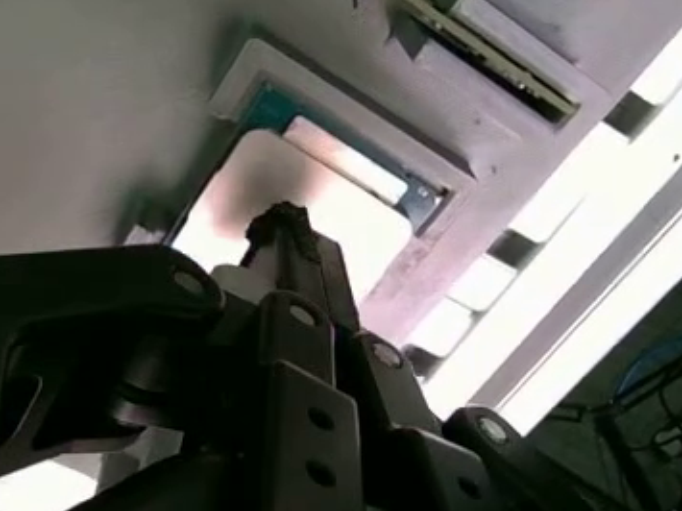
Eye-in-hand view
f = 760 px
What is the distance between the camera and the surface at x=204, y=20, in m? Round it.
approx. 0.16 meters
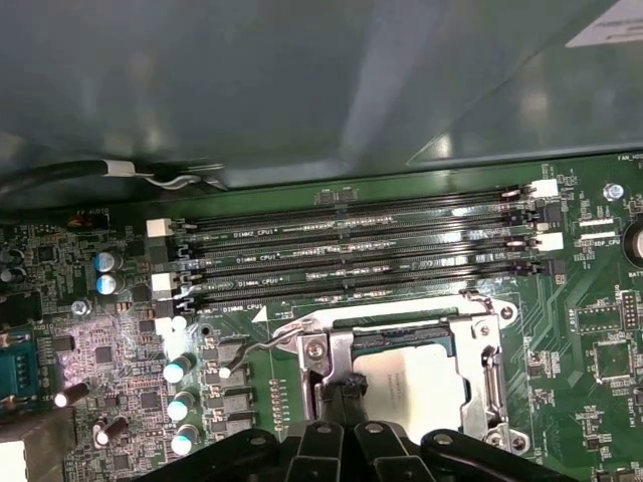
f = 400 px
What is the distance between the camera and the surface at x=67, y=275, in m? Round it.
approx. 0.17 meters
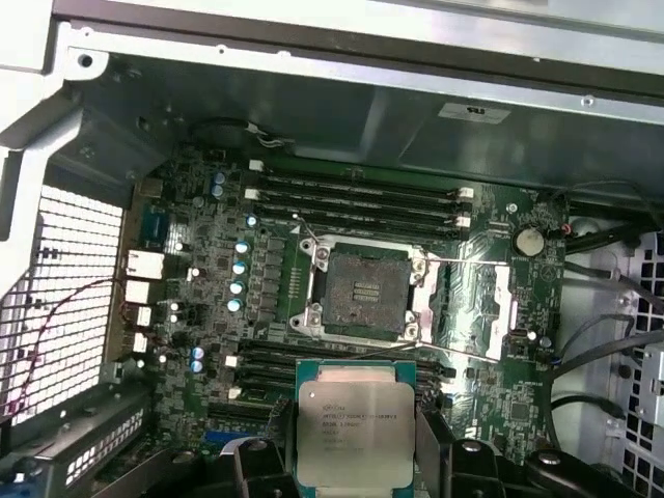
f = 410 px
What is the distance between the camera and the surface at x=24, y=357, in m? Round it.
approx. 0.18 meters
